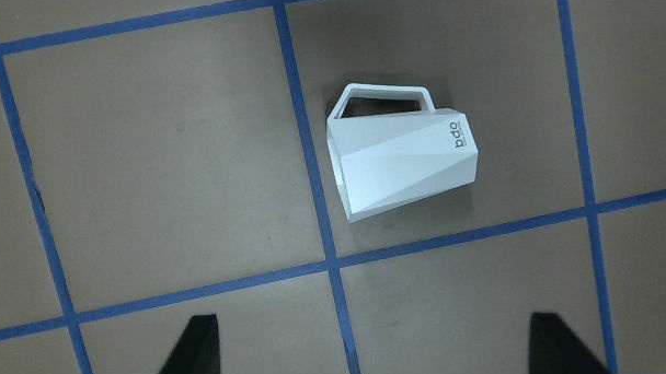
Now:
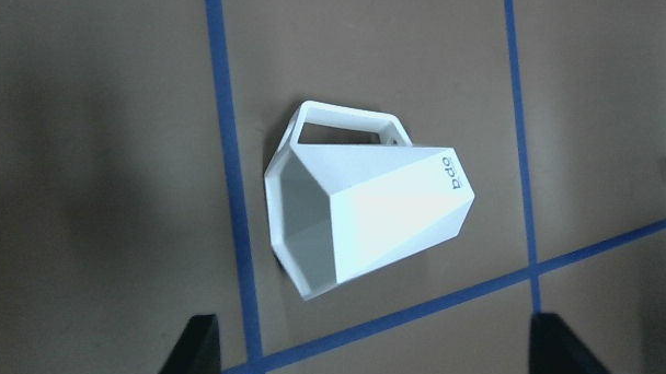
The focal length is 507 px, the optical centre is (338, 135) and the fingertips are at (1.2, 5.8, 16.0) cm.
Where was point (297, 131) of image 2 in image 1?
[339, 107]
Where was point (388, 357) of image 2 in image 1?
[437, 267]
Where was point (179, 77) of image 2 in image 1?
[263, 75]
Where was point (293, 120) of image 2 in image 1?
[340, 99]
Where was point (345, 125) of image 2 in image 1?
[387, 96]
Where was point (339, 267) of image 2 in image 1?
[351, 205]
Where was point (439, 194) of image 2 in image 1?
[442, 151]
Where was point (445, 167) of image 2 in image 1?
[451, 130]
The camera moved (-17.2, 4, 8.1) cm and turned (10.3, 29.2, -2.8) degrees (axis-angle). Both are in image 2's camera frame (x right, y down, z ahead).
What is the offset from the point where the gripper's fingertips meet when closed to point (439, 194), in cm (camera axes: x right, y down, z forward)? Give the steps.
Match in image 1: (442, 151)
Lens distortion: small
Without the rotation = (442, 151) rotated by (-10.3, -29.2, 2.8) degrees = (172, 246)
Parallax in x = 172 - 439 = -267 px
Pixels from centre = 172 - 338 = -166 px
Depth = (focal length · move right - pixels from centre · move ahead) / parallax = (507 · (-17.2) - (-166) · 8.1) / (-267) = (-8720.4 - (-1344.6)) / (-267) = -7375.8 / (-267) = 27.6 cm
Right of the camera = (x - centre x) · depth / focal length = (439 - 338) · 27.6 / 507 = 5.5 cm
Down from the camera = (y - centre y) · depth / focal length = (194 - 135) · 27.6 / 507 = 3.2 cm
From the fingertips = (right, down, depth) - fingertips = (5.5, 3.2, 27.6) - (1.2, 5.8, 16.0) = (4.3, -2.6, 11.6) cm
Would the fingertips close on that exact spot? no
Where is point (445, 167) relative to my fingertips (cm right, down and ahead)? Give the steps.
Match in image 1: (451, 130)
Lens distortion: small
Without the rotation = (451, 130) rotated by (-10.3, -29.2, 2.8) degrees = (183, 224)
Parallax in x = 183 - 445 = -262 px
Pixels from centre = 183 - 338 = -155 px
Depth = (focal length · move right - pixels from centre · move ahead) / parallax = (507 · (-17.2) - (-155) · 8.1) / (-262) = (-8720.4 - (-1255.5)) / (-262) = -7464.9 / (-262) = 28.5 cm
Right of the camera = (x - centre x) · depth / focal length = (445 - 338) · 28.5 / 507 = 6.0 cm
Down from the camera = (y - centre y) · depth / focal length = (167 - 135) · 28.5 / 507 = 1.8 cm
From the fingertips = (right, down, depth) - fingertips = (6.0, 1.8, 28.5) - (1.2, 5.8, 16.0) = (4.8, -4.0, 12.5) cm
Would the fingertips close on that exact spot? no
